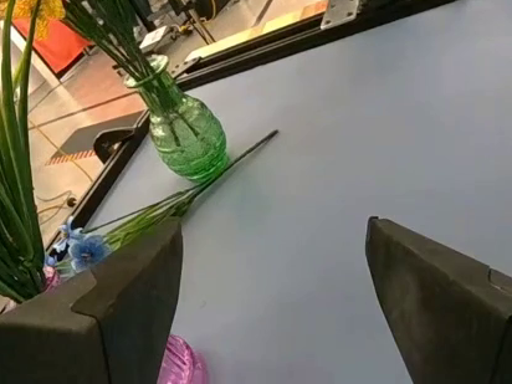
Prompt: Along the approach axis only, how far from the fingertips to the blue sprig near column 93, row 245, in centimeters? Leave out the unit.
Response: 20.9

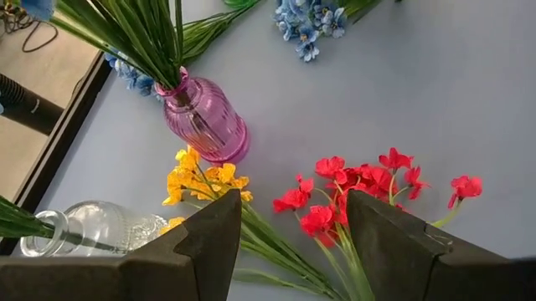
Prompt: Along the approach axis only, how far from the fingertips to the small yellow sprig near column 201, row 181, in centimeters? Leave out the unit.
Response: 15.9

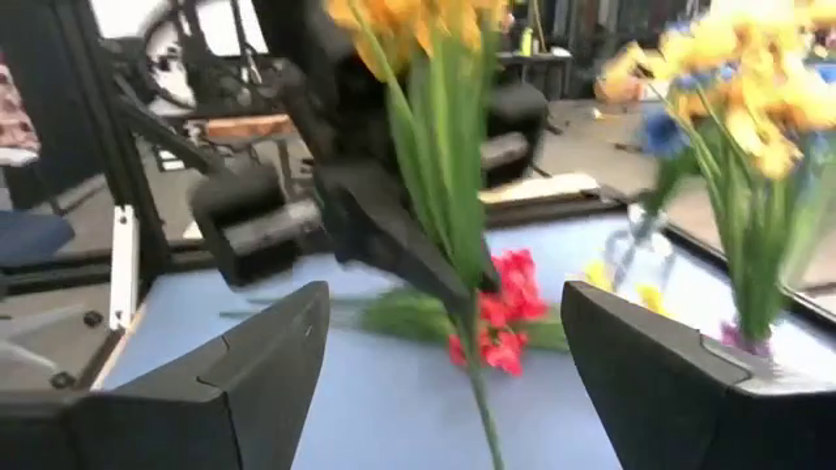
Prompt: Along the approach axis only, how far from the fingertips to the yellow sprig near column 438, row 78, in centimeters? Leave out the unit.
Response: 6.2

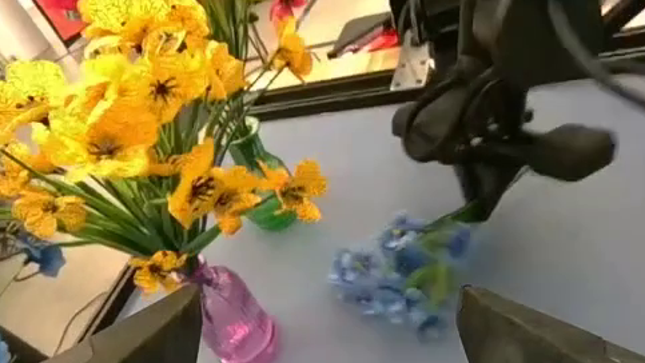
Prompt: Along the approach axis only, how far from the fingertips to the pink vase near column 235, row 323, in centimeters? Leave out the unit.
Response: 22.9

